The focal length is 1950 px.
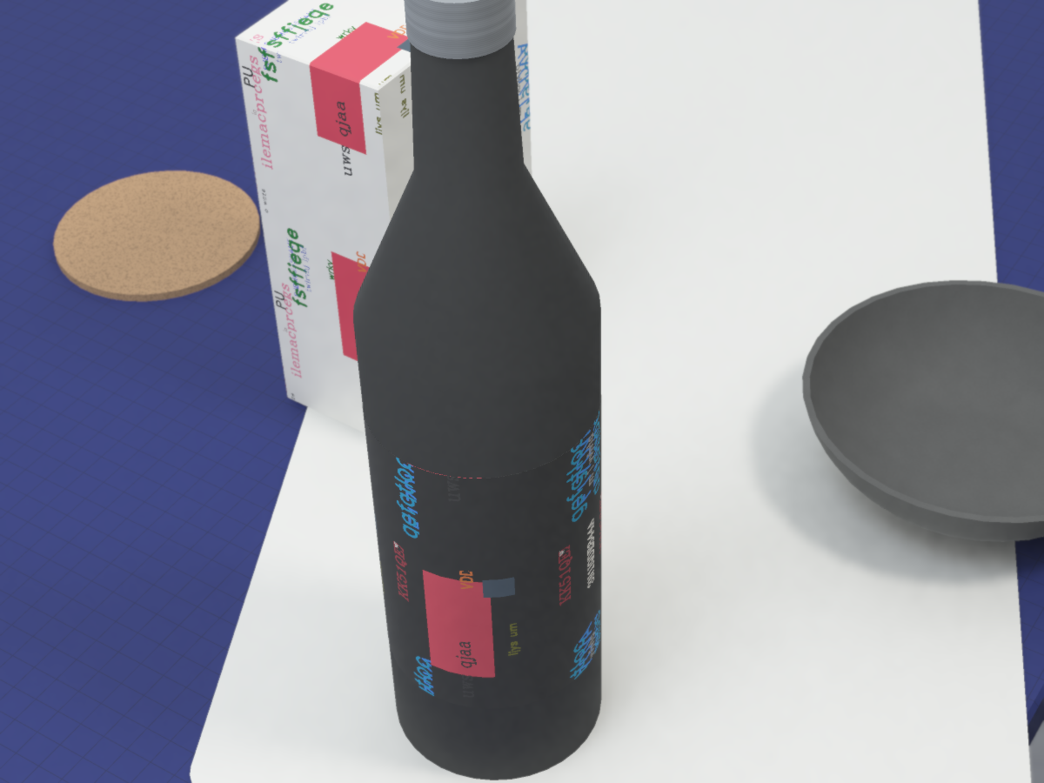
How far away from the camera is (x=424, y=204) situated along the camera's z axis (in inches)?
21.94

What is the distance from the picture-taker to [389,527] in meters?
0.631

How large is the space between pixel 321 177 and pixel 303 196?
0.055ft

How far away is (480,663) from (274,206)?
0.221 metres

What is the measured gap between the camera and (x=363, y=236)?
752 mm

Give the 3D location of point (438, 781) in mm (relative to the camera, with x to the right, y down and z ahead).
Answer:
(-30, 139, 694)

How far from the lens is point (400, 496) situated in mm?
613

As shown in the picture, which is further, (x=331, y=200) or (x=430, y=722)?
(x=331, y=200)

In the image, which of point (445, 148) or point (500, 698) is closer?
point (445, 148)

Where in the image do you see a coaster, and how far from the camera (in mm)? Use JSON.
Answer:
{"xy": [157, 236], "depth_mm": 935}

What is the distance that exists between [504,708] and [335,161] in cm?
21.6

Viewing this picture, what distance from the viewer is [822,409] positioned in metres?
0.793

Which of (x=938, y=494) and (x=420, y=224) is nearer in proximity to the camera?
(x=420, y=224)

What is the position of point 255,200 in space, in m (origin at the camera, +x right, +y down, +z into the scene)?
(-0.131, -0.094, 0.961)

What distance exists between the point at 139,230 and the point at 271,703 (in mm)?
303

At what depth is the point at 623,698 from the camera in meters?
0.720

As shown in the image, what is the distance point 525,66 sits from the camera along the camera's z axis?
0.780 metres

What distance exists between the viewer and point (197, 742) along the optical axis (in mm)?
712
